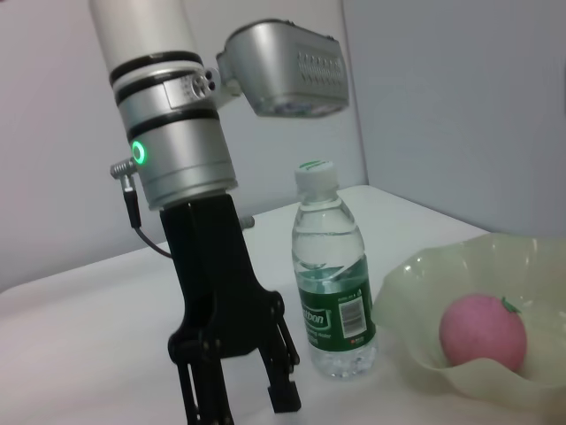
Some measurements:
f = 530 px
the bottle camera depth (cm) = 41.5
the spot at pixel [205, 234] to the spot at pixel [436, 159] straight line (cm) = 49.4
